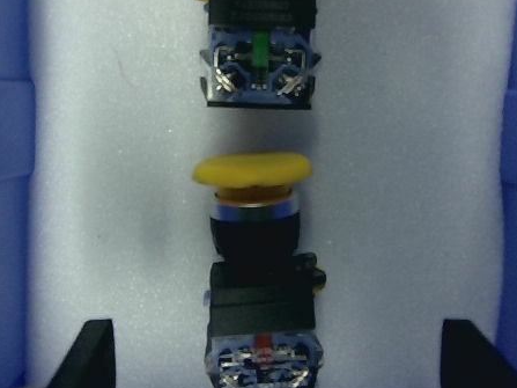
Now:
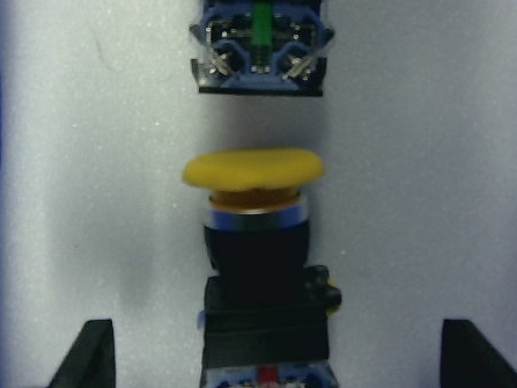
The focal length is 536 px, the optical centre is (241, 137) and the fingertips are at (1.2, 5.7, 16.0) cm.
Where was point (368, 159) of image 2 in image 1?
[351, 161]
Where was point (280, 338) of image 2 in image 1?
[274, 312]
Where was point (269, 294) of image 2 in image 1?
[265, 276]
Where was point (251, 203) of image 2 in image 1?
[250, 198]
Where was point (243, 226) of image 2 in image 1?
[243, 217]
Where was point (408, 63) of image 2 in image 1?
[386, 79]
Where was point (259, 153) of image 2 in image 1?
[257, 156]
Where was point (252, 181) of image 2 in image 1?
[251, 179]
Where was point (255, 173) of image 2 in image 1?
[253, 173]
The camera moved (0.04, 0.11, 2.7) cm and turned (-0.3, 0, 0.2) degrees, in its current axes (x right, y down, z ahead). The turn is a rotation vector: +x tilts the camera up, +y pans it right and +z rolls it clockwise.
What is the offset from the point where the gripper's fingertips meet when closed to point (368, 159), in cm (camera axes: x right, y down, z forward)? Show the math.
In image 1: (351, 161)
Lens distortion: small
Without the rotation = (351, 161) rotated by (0.3, 0, -0.2) degrees = (351, 158)
Shift in x = 351 - 368 = -17 px
Pixels from centre = 351 - 241 = 110 px
Depth = (focal length * move right - pixels from centre * move ahead) / shift = (536 * 0.04 - 110 * 2.7) / (-17) = (21.44 - 297) / (-17) = -275.56 / (-17) = 16.2 cm
Right of the camera = (x - centre x) * depth / focal length = (368 - 241) * 16.2 / 536 = 3.8 cm
Down from the camera = (y - centre y) * depth / focal length = (159 - 137) * 16.2 / 536 = 0.7 cm
From the fingertips = (right, down, depth) - fingertips = (3.8, 0.7, 16.2) - (1.2, 5.7, 16.0) = (2.6, -5.0, 0.2) cm
Would closing now pinch that exact spot? no
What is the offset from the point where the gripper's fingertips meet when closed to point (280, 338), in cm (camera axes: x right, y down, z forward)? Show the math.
In image 1: (274, 312)
Lens distortion: small
Without the rotation = (274, 312) rotated by (0.3, 0, -0.2) degrees = (275, 309)
Shift in y = 309 - 338 = -29 px
Pixels from centre = 309 - 137 = 172 px
Depth = (focal length * move down - pixels from centre * move ahead) / shift = (536 * 0.11 - 172 * 2.7) / (-29) = (58.96 - 464.4) / (-29) = -405.44 / (-29) = 14.0 cm
Right of the camera = (x - centre x) * depth / focal length = (280 - 241) * 14.0 / 536 = 1.0 cm
Down from the camera = (y - centre y) * depth / focal length = (338 - 137) * 14.0 / 536 = 5.2 cm
From the fingertips = (right, down, depth) - fingertips = (1.0, 5.2, 14.0) - (1.2, 5.7, 16.0) = (-0.2, -0.5, -2.0) cm
Would closing now pinch that exact spot? yes
